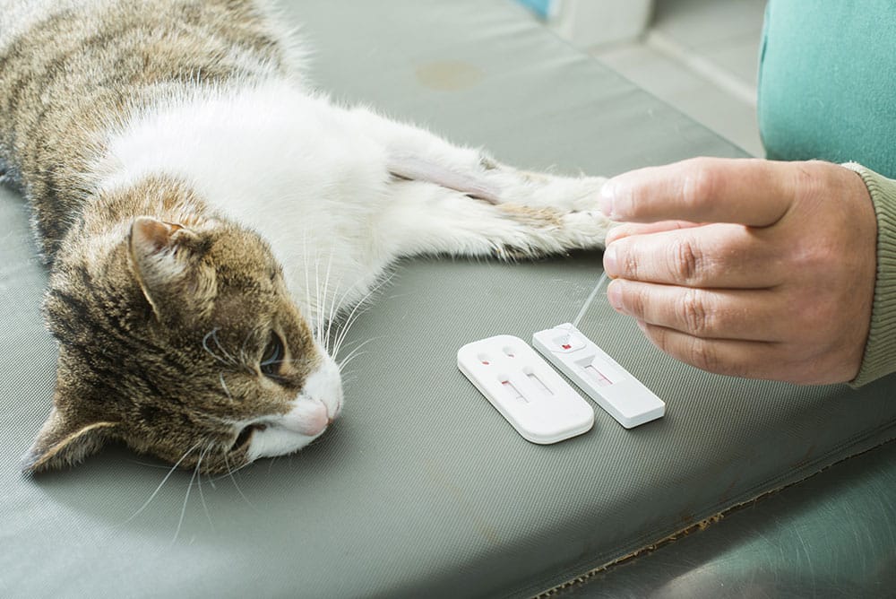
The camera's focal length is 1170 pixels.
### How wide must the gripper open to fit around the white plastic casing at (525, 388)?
That'd be about 2.6cm.

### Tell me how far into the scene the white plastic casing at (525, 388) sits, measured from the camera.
The camera is 45.3cm from the white plastic casing at (525, 388).

